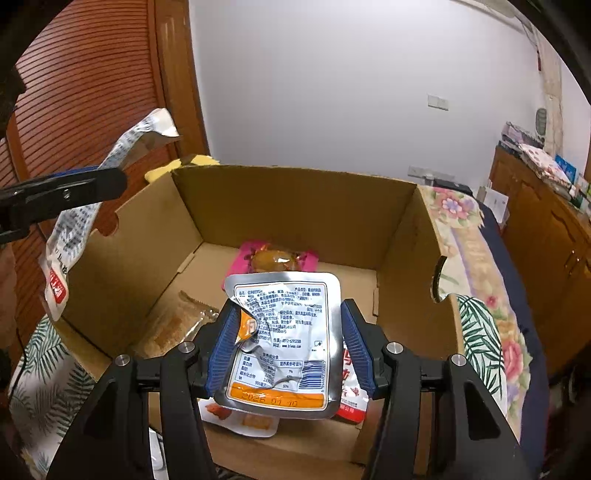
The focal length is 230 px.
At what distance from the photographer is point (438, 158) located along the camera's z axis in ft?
4.71

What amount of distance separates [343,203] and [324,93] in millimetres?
1606

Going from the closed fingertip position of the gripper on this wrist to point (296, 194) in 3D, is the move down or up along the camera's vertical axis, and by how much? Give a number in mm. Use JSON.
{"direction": "up", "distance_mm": 91}

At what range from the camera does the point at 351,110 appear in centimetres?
143.6

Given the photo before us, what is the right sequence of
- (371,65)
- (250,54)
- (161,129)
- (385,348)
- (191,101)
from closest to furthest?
(385,348) < (161,129) < (371,65) < (250,54) < (191,101)

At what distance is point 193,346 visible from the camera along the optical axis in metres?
0.07

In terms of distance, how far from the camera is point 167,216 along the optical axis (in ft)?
0.89

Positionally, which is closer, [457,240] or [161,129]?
[161,129]

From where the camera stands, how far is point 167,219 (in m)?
0.27

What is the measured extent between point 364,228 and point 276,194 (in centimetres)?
10.5

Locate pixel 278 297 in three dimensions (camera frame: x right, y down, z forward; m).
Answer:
(-0.006, 0.027, 0.116)

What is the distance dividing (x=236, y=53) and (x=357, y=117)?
1.11m

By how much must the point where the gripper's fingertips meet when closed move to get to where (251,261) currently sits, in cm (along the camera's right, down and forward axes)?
(-4.6, -1.7, 13.7)

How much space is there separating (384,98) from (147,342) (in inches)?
71.27

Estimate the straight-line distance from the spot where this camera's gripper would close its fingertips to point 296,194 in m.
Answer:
0.15

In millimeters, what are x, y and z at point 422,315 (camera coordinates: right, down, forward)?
(87, 46, 126)

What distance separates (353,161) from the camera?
171.7 centimetres

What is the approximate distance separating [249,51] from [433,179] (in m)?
1.81

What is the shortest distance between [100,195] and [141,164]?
913 millimetres

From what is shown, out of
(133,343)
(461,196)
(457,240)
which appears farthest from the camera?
(461,196)

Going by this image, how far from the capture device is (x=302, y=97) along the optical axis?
1.47 meters

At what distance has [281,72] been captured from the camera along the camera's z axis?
1.36 metres

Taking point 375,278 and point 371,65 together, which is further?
point 371,65

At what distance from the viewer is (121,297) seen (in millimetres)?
204

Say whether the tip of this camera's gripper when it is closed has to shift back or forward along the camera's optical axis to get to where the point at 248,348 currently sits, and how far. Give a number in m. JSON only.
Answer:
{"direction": "back", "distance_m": 0.025}

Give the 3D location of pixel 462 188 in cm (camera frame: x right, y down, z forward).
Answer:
(140.4, -45.5, 141.1)

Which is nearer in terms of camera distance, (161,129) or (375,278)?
(161,129)
